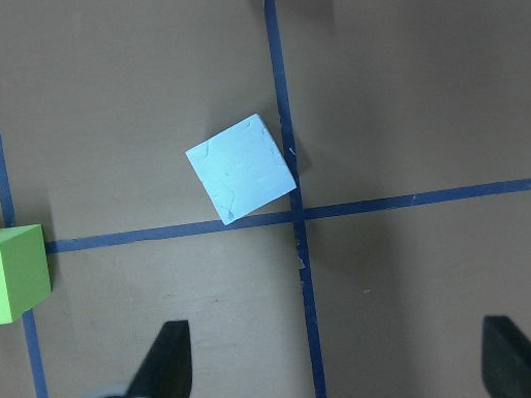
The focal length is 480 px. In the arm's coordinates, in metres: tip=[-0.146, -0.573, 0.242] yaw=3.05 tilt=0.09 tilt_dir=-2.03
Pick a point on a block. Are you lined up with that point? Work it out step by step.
Block: at (242, 170)
Spot straight below the gripper: (304, 215)
Error right in the picture ~ -0.046 m
Error up in the picture ~ 0.044 m
Picture right, in the arm's axes = (cos(yaw), sin(yaw)) = (cos(3.05), sin(3.05)) = (-0.996, 0.091)
Picture up, in the arm's axes = (-sin(yaw), cos(yaw)) = (-0.091, -0.996)
Move = error right * picture right + error up * picture up = -0.046 * (-0.996, 0.091) + 0.044 * (-0.091, -0.996) = (0.042, -0.048) m
Goal = tip + move = (-0.146, -0.573) + (0.042, -0.048) = (-0.104, -0.621) m
Length of the move = sqrt(0.042**2 + (-0.048)**2) = 0.064 m
Lined up (within 0.02 m)? 0.064 >= 0.02, so no
